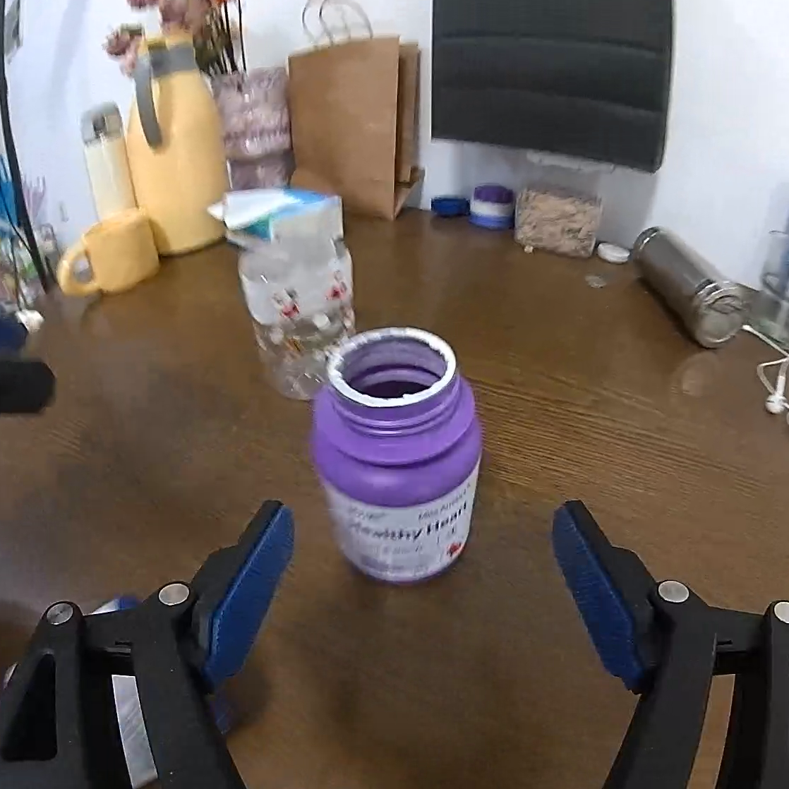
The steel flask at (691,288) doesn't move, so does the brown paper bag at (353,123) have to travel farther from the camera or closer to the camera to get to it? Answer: closer
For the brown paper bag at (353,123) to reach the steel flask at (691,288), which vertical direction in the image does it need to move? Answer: down
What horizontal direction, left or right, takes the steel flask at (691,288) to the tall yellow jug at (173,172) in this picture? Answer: left
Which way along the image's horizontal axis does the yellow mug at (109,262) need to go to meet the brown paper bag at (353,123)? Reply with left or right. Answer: right
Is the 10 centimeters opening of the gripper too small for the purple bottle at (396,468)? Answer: Nope.
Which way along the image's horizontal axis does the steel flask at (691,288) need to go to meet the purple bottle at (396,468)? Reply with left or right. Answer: left
